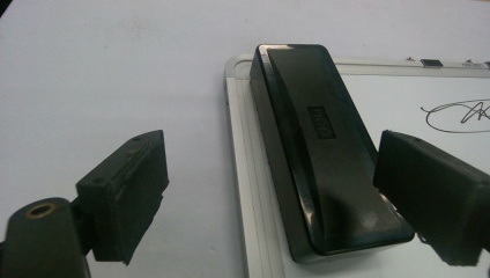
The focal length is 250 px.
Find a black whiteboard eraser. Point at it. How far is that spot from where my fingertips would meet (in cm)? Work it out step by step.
Where the fingertips would meet: pixel (267, 143), depth ~ 11.2 cm
Black whiteboard eraser: pixel (342, 222), depth ~ 10.8 cm
Ahead = object depth - fingertip depth = 10.8 - 11.2 = -0.4 cm
Right of the fingertips ~ 3.2 cm
Down from the fingertips ~ 3.4 cm
Total distance = sqrt(ahead**2 + right**2 + down**2) = sqrt((-0.4)**2 + 3.2**2 + 3.4**2) = 4.7 cm
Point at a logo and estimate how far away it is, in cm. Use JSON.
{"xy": [319, 117], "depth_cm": 13.5}
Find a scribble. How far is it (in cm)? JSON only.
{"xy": [475, 107], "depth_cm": 20.3}
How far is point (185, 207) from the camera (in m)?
0.137
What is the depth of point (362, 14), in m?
0.275
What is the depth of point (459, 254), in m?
0.066
